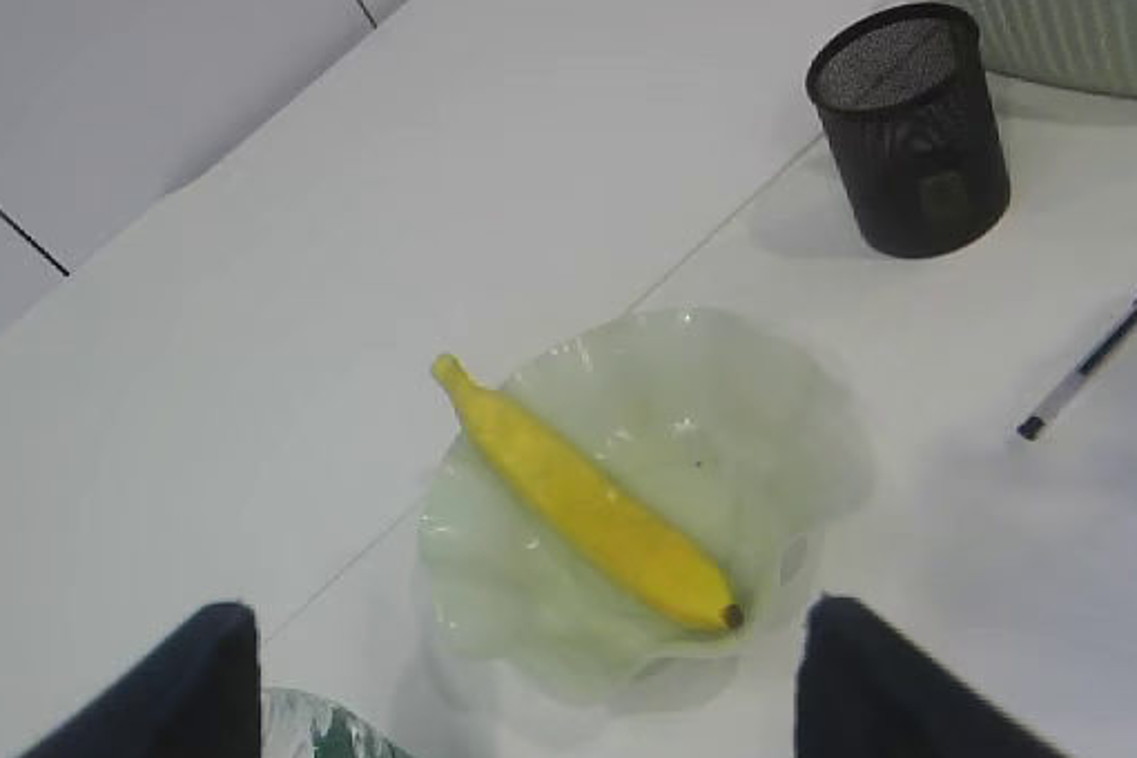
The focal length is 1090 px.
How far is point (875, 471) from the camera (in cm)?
53.2
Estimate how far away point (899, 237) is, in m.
0.60
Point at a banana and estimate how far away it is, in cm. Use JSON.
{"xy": [582, 496], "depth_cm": 55.8}
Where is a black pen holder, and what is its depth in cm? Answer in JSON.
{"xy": [910, 125], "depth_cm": 54.1}
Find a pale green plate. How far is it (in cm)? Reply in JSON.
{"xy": [770, 415], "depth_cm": 54.7}
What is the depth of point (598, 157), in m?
0.80
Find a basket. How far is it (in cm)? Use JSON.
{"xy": [1084, 5], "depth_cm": 56.7}
